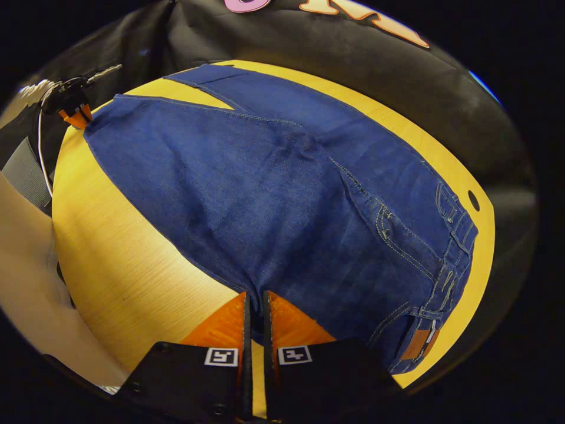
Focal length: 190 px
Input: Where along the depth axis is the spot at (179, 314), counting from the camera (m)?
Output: ~0.131 metres
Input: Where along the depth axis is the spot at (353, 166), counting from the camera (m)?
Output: ~0.228 metres
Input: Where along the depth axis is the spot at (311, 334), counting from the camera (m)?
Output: ~0.082 metres
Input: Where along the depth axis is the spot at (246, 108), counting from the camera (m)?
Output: ~0.261 metres
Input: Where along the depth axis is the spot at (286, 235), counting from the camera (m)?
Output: ~0.174 metres
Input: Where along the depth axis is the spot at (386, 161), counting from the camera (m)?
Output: ~0.245 metres
